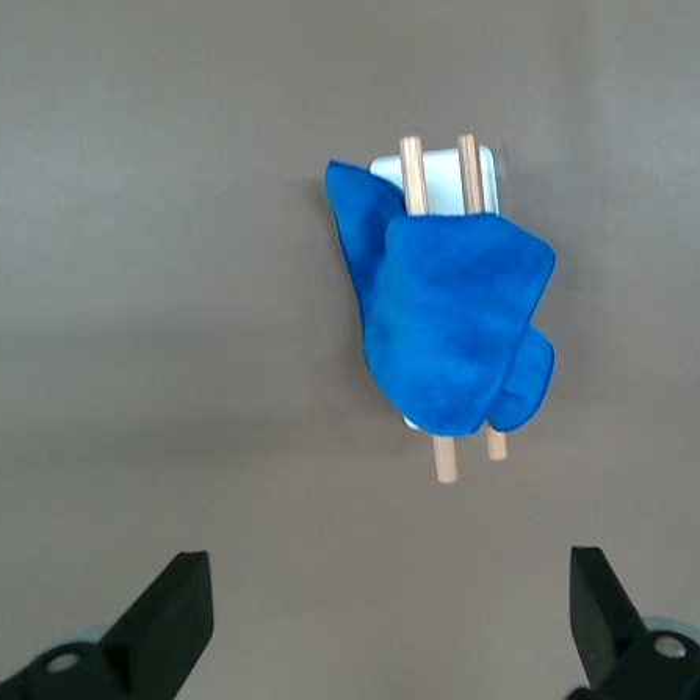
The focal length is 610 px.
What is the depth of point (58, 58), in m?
0.496
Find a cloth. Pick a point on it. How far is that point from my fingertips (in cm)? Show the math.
Where the fingertips would meet: at (394, 560), depth ≈ 16.4 cm
Cloth: at (450, 288), depth ≈ 39.9 cm
Forward = object depth - fingertip depth = 39.9 - 16.4 = 23.5 cm
Right of the fingertips ≈ 2.2 cm
Down from the fingertips ≈ -9.0 cm
Distance = √(forward² + right² + down²) = √(23.5² + 2.2² + (-9.0)²) = 25.3 cm
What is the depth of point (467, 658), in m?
0.600
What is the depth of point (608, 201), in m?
0.532
